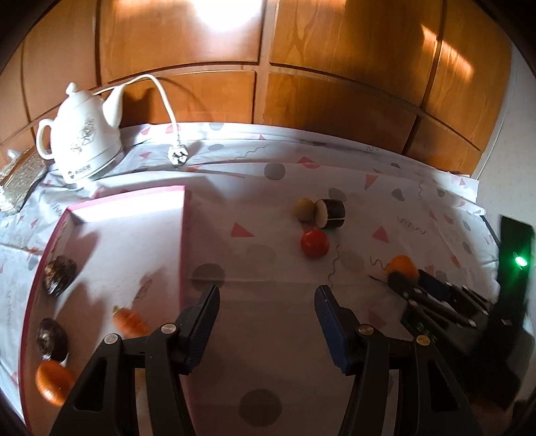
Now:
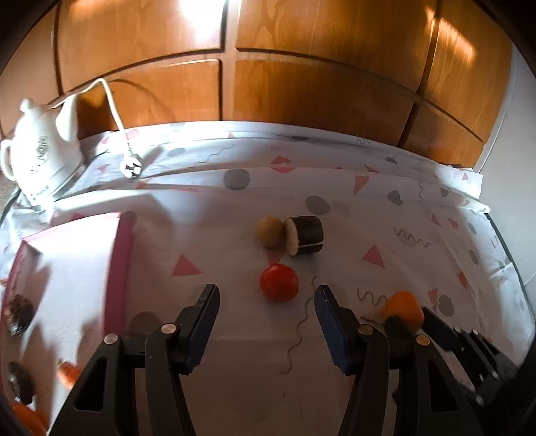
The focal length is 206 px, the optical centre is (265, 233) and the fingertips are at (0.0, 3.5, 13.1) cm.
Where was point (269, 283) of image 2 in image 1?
[309, 242]
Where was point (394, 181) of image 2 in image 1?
[398, 181]
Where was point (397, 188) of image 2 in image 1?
[400, 187]
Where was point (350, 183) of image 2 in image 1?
[362, 180]
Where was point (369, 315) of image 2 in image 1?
[378, 274]
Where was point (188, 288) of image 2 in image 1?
[245, 246]
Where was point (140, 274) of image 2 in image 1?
[201, 236]
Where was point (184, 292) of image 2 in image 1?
[241, 249]
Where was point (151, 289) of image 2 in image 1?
[212, 246]
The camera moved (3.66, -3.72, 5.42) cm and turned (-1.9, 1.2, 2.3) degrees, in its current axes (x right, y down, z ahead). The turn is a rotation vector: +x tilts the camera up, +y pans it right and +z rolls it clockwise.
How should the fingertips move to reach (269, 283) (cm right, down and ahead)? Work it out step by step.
Same point in image 1: (309, 242)
Lens distortion: small
Without the rotation = (309, 242) rotated by (1.9, -1.2, -2.3) degrees = (305, 233)
Disparity in y = 233 - 283 = -50 px
Pixels from centre = 233 - 233 = 0 px
Depth = (focal length · move down - pixels from centre · move ahead) / disparity = (206 · (-3.72) - 0 · 5.42) / (-50) = (-766.32 - 0) / (-50) = -766.32 / (-50) = 15.3 cm
Right of the camera = (x - centre x) · depth / focal length = (269 - 265) · 15.3 / 206 = 0.3 cm
Down from the camera = (y - centre y) · depth / focal length = (283 - 233) · 15.3 / 206 = 3.7 cm
Offset = (right, down, depth) - fingertips = (0.3, 3.7, 15.3) - (0.0, 3.5, 13.1) = (0.3, 0.2, 2.2) cm
Between the fingers? no
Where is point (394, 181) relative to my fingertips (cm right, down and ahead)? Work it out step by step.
Same point in image 1: (398, 181)
Lens distortion: too large to triangulate
Estimated depth ≈ 26.2 cm
Right of the camera ≈ 19.6 cm
Down from the camera ≈ -8.0 cm
Offset = (right, down, depth) - fingertips = (19.6, -8.0, 26.2) - (0.0, 3.5, 13.1) = (19.6, -11.5, 13.1) cm
Between the fingers? no
